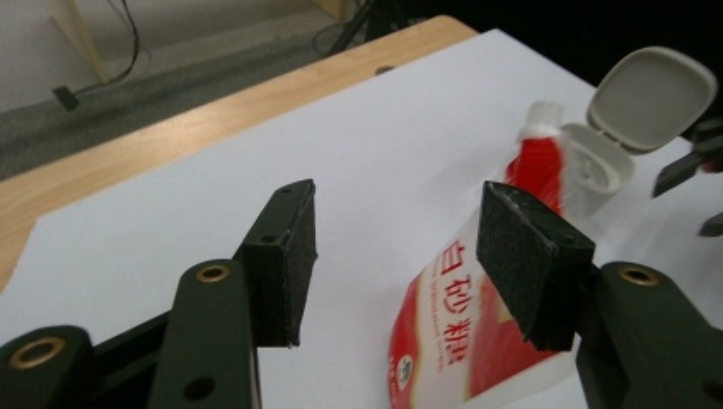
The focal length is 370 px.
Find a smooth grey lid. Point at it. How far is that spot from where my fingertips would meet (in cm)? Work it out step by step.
Where the fingertips would meet: pixel (394, 211), depth ~ 11.2 cm
Smooth grey lid: pixel (659, 87), depth ~ 30.0 cm
Forward = object depth - fingertip depth = 30.0 - 11.2 = 18.8 cm
Right of the fingertips ~ 23.3 cm
Down from the fingertips ~ -9.8 cm
Distance = sqrt(forward**2 + right**2 + down**2) = sqrt(18.8**2 + 23.3**2 + (-9.8)**2) = 31.5 cm
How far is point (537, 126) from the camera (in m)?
0.18
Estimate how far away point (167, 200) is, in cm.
34.6
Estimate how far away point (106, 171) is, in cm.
37.7
